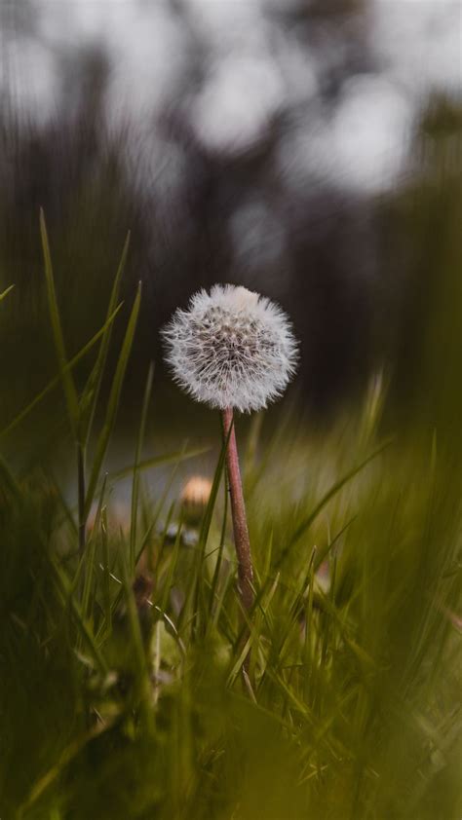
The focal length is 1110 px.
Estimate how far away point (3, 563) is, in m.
0.266
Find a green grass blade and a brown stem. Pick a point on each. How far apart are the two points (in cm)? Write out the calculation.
Green grass blade: pixel (112, 403), depth ≈ 32.3 cm
Brown stem: pixel (239, 514), depth ≈ 41.6 cm
Offset across the image ≈ 5.6 cm
Depth offset = 41.6 - 32.3 = 9.3 cm
Distance = √(offset across the image² + depth offset²) = √(5.6² + 9.3²) = 10.9 cm
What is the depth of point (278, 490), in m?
0.608
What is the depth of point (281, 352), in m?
0.516
